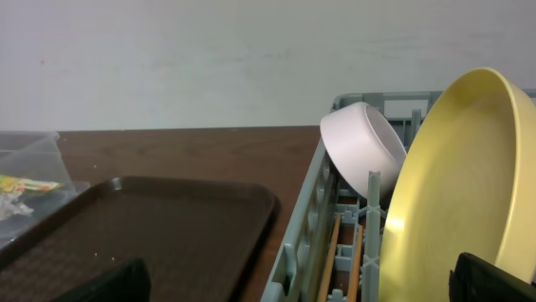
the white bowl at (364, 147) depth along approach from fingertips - 21.7 centimeters.
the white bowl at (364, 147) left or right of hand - Right.
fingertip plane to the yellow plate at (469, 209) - 10.0 centimeters.
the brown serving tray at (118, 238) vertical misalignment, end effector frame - 16.4 centimeters down.
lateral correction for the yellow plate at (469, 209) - Right.
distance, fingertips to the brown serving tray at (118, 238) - 36.2 centimeters.
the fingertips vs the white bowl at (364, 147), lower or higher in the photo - Lower.
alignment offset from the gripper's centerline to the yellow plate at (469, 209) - 11.3 centimeters right, 3.6 centimeters down.
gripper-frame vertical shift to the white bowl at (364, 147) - 3.6 centimeters down.
